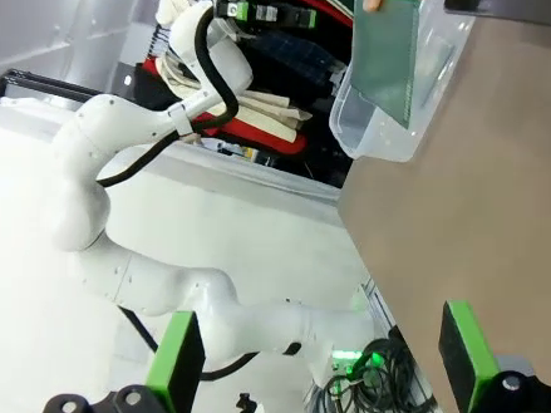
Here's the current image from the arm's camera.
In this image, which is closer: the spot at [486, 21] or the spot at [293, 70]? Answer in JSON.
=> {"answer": "spot at [486, 21]"}
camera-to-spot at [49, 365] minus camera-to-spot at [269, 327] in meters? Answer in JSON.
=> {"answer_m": 1.28}
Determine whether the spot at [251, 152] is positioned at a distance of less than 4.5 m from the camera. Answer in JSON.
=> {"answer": true}
